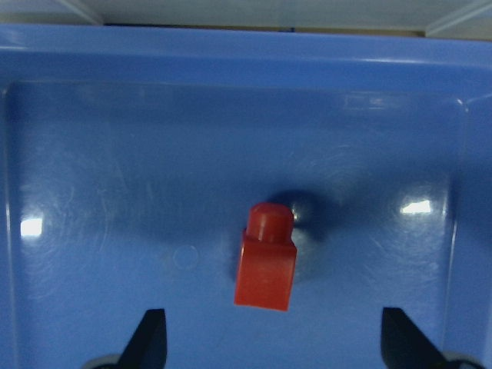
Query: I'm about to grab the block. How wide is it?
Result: approx. 2.9 cm
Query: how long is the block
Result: approx. 5.8 cm
